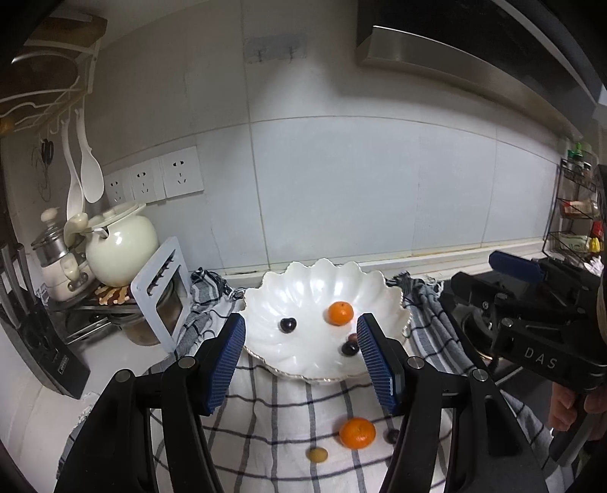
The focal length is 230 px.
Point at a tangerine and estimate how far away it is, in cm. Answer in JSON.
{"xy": [340, 312], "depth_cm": 39.7}
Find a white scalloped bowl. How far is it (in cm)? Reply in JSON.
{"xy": [302, 293], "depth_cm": 47.2}
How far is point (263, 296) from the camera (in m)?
0.432
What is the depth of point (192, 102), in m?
0.328
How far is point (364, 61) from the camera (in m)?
0.287
